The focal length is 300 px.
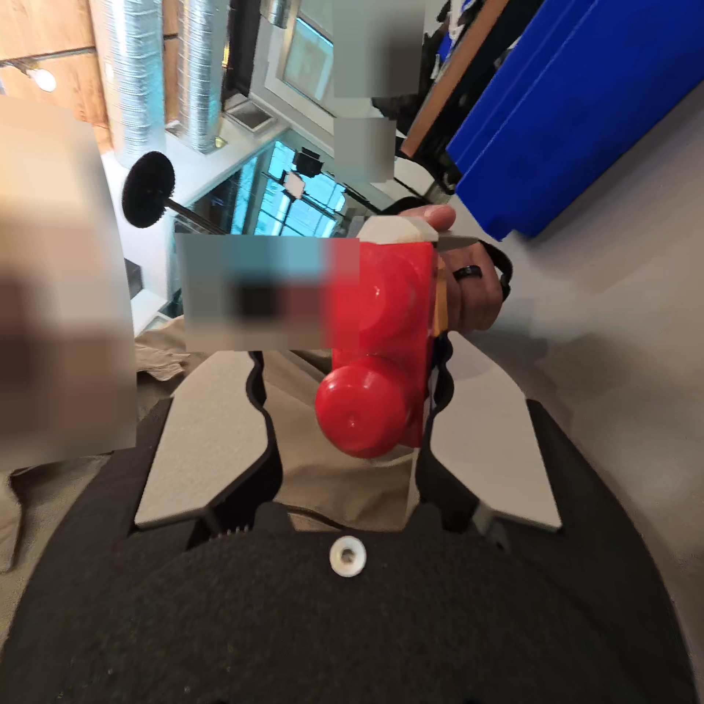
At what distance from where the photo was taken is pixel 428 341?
106 millimetres

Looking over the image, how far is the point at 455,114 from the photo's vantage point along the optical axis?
2.104 ft

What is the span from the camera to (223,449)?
0.235 feet

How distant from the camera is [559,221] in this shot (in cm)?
28.5

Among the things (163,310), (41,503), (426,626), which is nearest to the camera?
(426,626)

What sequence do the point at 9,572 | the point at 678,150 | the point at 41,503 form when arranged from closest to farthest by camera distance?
the point at 678,150 → the point at 9,572 → the point at 41,503

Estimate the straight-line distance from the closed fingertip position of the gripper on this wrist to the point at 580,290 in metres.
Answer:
0.192

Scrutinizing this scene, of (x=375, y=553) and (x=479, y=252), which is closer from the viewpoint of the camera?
(x=375, y=553)

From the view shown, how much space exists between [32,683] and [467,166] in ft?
1.795

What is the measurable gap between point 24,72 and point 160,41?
0.941 m

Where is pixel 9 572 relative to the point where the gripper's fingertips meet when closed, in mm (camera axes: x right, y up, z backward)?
(-281, -190, -99)

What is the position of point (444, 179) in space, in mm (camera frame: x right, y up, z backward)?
(610, 1136, -1945)

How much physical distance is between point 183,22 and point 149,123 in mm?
871

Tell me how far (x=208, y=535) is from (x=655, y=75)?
0.378 meters

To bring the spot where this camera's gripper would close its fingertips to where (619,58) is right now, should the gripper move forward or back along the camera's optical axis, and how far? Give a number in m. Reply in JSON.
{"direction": "forward", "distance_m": 0.066}

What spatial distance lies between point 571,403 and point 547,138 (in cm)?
21.9

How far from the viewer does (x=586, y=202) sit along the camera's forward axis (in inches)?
10.37

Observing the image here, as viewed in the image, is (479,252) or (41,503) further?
(41,503)

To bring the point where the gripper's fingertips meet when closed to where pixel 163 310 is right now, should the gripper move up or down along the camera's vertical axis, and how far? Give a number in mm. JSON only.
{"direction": "up", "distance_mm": 508}

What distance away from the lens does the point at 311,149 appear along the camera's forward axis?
4.690 m

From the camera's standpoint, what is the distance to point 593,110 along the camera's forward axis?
230 mm

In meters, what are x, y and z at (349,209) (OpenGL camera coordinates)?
(-0.045, 2.328, -4.840)

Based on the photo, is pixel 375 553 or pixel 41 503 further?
pixel 41 503

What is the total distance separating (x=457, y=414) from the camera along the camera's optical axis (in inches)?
3.23

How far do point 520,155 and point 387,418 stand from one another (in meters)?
0.284

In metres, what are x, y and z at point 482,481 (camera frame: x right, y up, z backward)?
(0.029, -0.029, -0.065)

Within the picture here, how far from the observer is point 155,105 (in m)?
2.517
